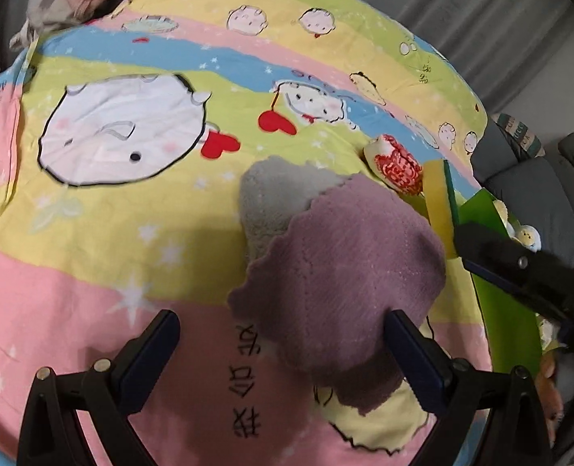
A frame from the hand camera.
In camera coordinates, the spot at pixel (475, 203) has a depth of 26.0 cm.
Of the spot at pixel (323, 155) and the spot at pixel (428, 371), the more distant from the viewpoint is the spot at pixel (323, 155).
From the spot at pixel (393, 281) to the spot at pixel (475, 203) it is 26.0 cm.
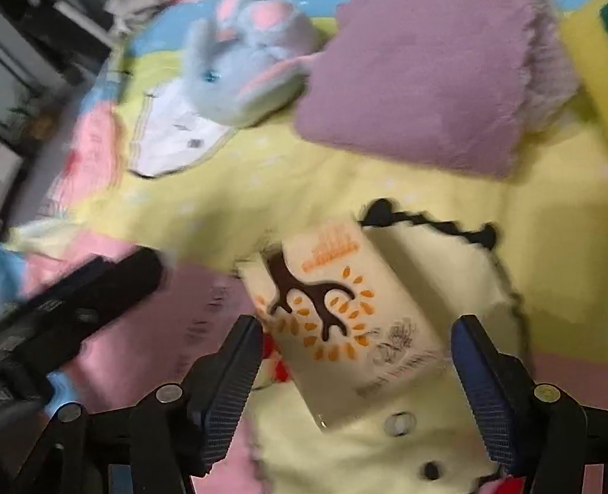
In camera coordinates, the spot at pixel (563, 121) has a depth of 14.8 cm.
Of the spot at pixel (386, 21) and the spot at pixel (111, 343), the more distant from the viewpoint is the spot at pixel (111, 343).
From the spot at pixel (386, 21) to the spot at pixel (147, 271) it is 15.6 cm.
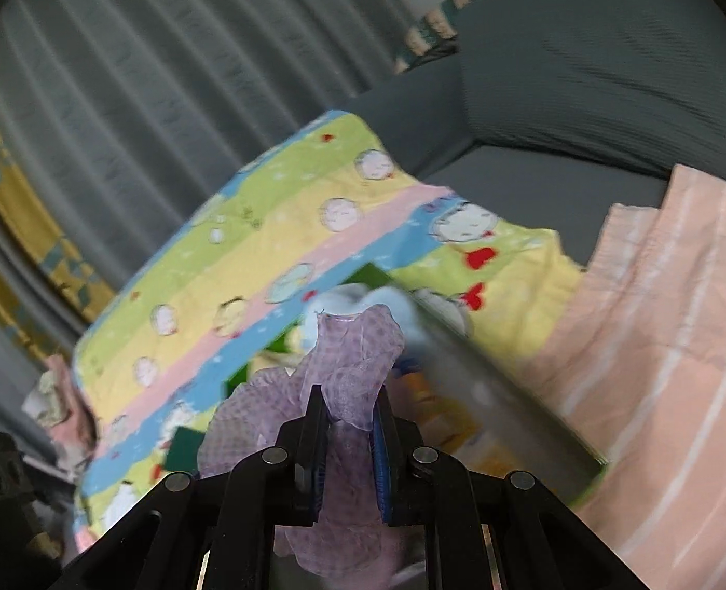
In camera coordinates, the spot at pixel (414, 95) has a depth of 64.2 cm.
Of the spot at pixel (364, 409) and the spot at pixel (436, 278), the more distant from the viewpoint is the spot at pixel (436, 278).
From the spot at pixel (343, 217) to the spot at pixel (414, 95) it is 35.7 cm.
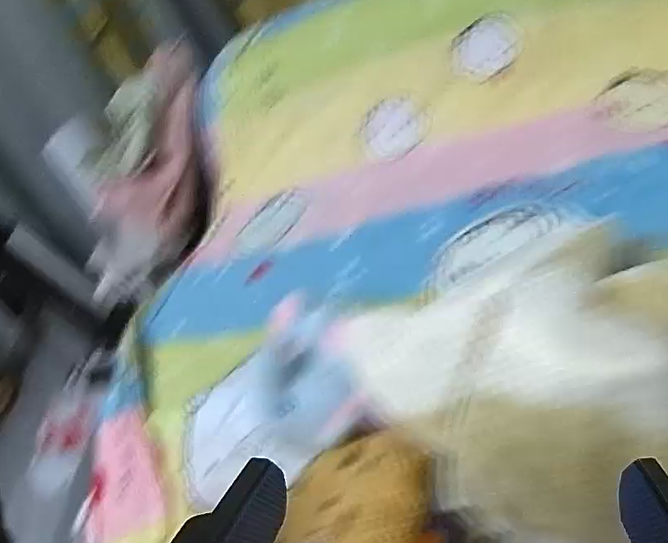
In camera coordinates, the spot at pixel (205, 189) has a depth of 73.2 cm.
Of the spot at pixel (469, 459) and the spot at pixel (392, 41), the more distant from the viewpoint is the spot at pixel (392, 41).
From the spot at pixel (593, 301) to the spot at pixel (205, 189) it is 64.1 cm.
